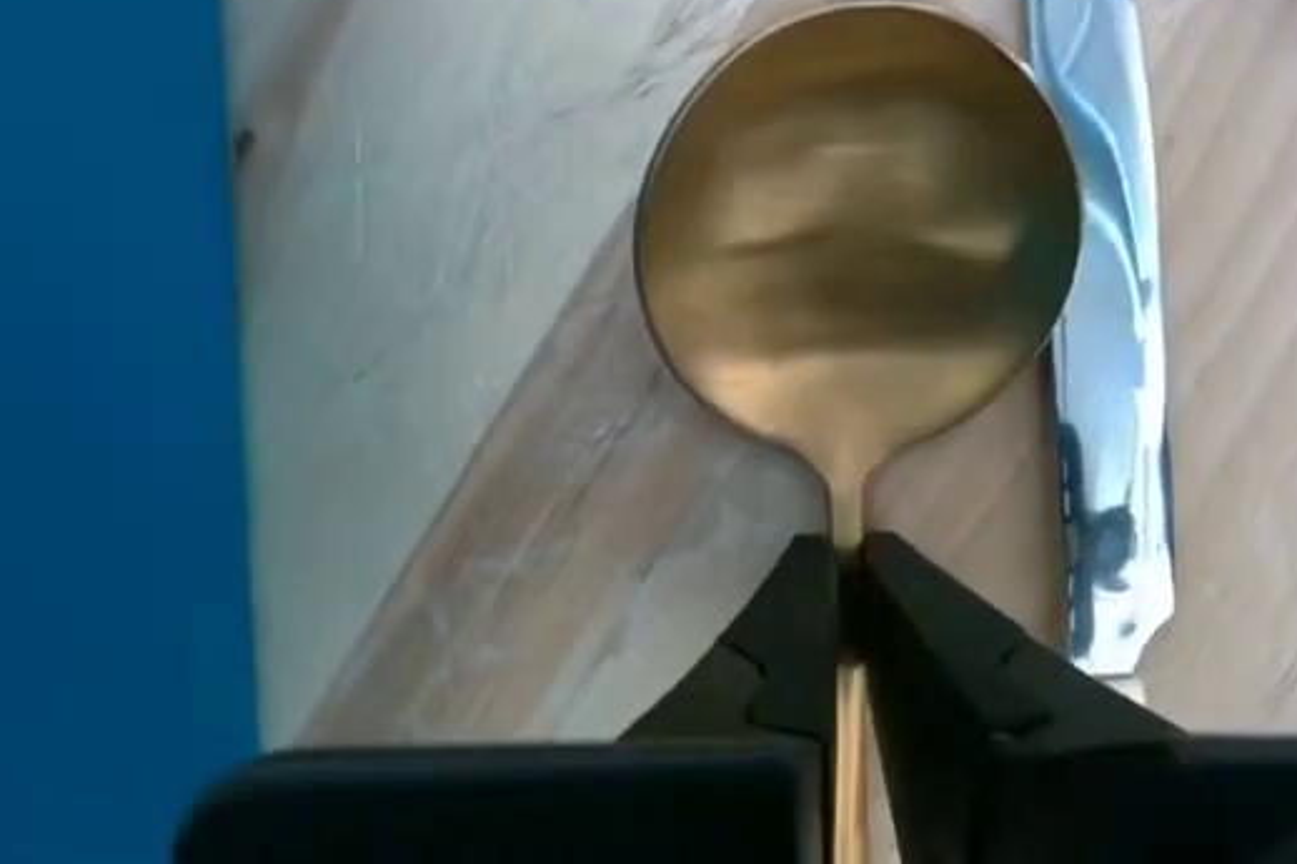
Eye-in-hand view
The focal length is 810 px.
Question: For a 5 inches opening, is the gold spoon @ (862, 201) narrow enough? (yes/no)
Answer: yes

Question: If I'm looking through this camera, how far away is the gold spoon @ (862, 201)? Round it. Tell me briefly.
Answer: 4 inches.

